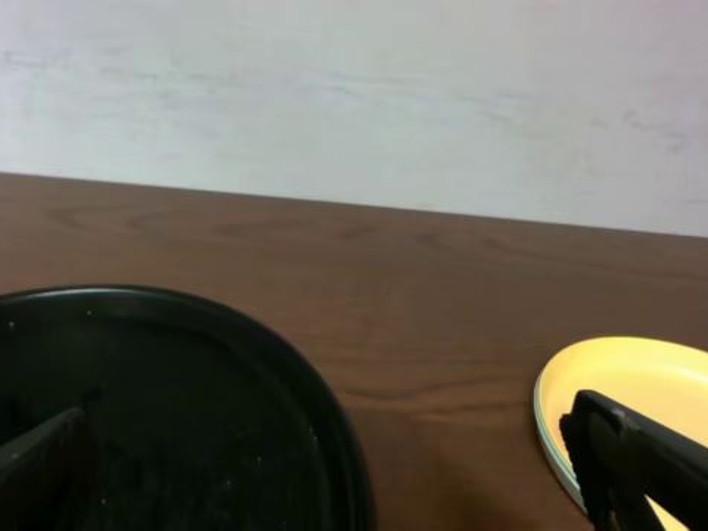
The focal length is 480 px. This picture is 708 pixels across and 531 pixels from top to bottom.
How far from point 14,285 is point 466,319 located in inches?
15.64

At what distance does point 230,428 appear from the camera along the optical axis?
0.959 ft

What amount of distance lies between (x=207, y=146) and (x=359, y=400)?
15.45 inches

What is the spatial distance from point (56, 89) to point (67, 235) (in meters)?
0.201

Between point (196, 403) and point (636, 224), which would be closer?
point (196, 403)

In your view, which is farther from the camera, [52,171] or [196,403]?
[52,171]

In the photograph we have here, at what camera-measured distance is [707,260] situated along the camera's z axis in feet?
1.941

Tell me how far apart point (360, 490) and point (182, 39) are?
0.500 metres

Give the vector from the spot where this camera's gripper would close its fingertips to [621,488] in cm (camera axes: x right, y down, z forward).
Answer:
(5.3, 0.4, -0.9)

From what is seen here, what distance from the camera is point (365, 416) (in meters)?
0.319

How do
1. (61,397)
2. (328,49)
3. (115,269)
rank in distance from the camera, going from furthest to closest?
1. (328,49)
2. (115,269)
3. (61,397)

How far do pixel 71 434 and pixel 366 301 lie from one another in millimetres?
355

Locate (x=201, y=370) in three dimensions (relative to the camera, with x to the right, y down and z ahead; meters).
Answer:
(-0.108, 0.074, 0.330)

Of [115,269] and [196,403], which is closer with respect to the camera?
[196,403]

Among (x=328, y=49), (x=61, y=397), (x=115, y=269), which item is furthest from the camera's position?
(x=328, y=49)

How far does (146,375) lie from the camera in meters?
0.319

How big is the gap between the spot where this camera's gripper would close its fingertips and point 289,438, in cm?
21.2

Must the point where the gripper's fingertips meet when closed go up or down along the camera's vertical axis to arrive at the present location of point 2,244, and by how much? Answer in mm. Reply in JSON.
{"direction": "up", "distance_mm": 56}

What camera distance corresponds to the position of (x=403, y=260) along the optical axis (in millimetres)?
508

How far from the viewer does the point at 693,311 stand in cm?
48.6

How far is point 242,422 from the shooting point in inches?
11.68

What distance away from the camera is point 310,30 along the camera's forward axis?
1.713ft

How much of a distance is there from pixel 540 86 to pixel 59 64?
1.826 ft

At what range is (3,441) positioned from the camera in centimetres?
26.1

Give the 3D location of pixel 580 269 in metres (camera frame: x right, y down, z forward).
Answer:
(0.244, 0.004, 0.536)

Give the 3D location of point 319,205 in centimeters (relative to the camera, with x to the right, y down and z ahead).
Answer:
(-4.5, -7.6, 60.8)

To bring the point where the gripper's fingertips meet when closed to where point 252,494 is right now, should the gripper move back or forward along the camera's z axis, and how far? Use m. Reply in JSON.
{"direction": "forward", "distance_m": 0.162}
